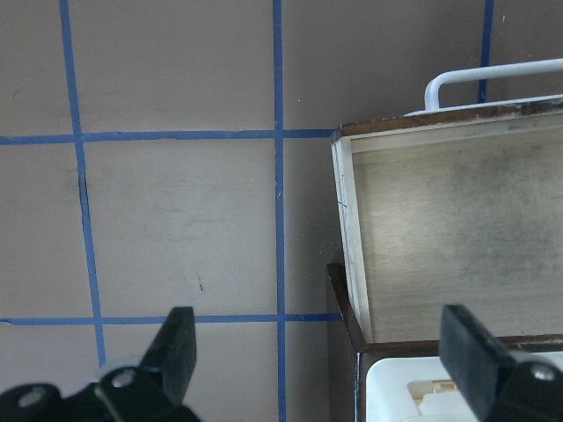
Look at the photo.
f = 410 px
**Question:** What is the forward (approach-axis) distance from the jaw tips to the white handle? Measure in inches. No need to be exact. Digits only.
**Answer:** 9

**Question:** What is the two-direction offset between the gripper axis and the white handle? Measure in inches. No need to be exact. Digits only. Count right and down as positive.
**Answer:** (8, -5)

